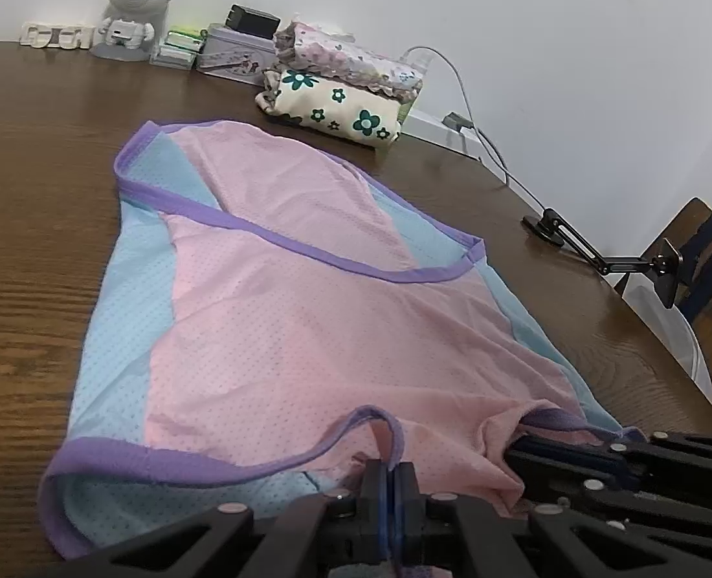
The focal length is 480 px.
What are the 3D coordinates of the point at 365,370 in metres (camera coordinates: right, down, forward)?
(0.004, 0.035, 0.209)

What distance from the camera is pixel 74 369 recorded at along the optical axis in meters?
0.154

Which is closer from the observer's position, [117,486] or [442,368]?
[117,486]

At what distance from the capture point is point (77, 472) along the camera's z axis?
0.109 meters

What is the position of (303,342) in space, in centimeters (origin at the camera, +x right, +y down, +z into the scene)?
(-2.2, 2.3, 20.6)

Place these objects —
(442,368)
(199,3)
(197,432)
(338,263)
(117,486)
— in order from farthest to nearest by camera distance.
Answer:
1. (199,3)
2. (338,263)
3. (442,368)
4. (197,432)
5. (117,486)

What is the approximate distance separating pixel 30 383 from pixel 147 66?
49.6 centimetres

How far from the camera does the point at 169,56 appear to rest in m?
0.530

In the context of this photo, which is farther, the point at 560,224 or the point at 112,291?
the point at 560,224

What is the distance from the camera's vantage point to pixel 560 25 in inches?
28.13

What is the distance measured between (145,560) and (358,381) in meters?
0.136

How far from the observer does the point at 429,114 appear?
768 millimetres

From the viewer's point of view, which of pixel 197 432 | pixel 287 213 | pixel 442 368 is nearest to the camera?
pixel 197 432

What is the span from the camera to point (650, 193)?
1054 mm

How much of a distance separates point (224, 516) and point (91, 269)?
15.8 cm

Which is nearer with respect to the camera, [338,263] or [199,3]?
[338,263]

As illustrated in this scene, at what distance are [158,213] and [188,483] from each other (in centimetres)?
16.5

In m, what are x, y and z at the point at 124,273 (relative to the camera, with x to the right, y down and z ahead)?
(-0.100, -0.010, 0.193)

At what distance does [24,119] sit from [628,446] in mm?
440

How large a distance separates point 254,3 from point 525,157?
57.3 centimetres

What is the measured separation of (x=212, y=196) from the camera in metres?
0.268

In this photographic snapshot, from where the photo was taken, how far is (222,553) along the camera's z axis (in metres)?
0.073

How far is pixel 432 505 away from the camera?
0.326 ft
